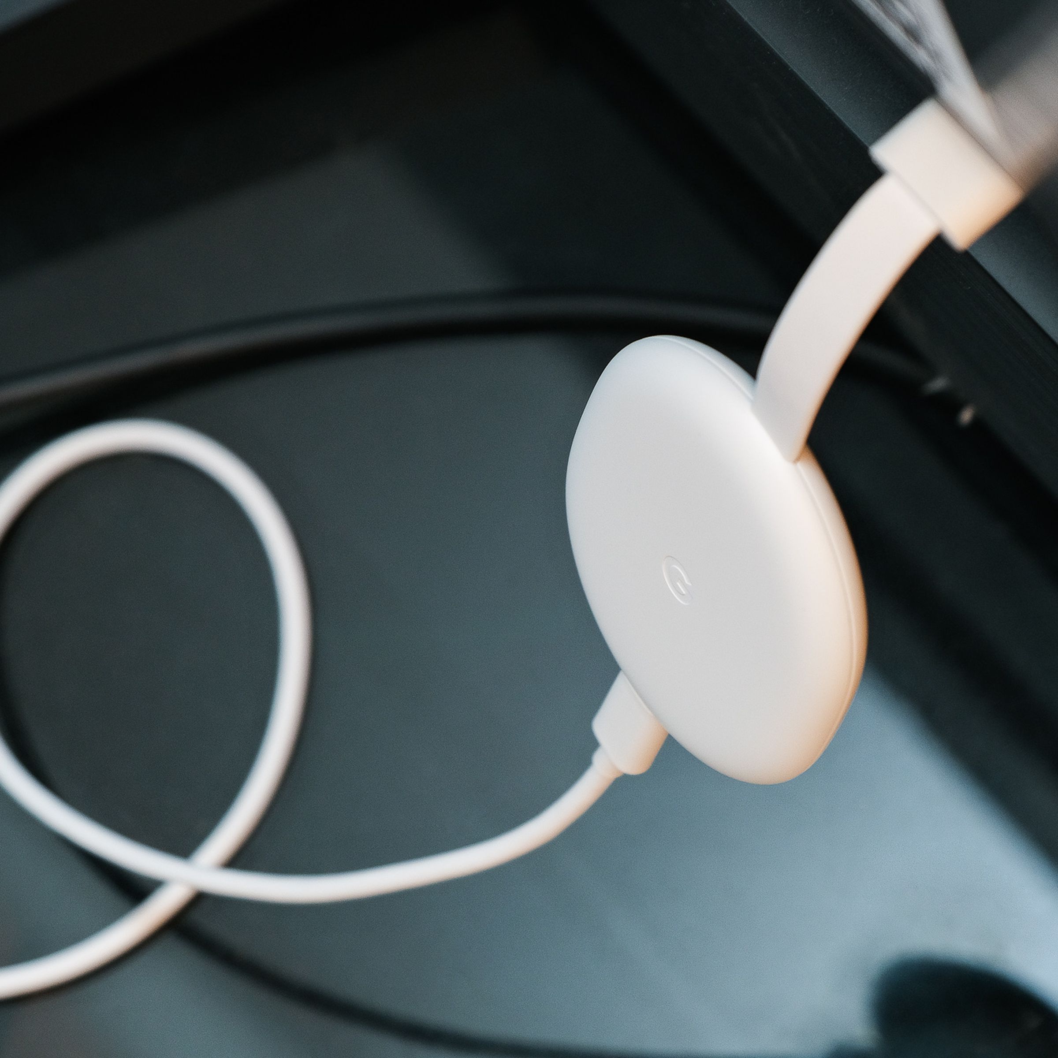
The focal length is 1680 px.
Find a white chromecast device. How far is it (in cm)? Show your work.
Location: (712, 563)
Edge pixels: (633, 344), (791, 776)
Size in pixels = √((791 - 633)² + (776 - 344)²) = 460 px
Physical size ≈ 5.1 cm
Distance from the camera = focal length · physical size / size in pixels = 1680 · 5.1 / 460 = 18.6 cm
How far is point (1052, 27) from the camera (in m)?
0.13
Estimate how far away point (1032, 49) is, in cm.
13.5
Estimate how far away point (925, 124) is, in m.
0.15
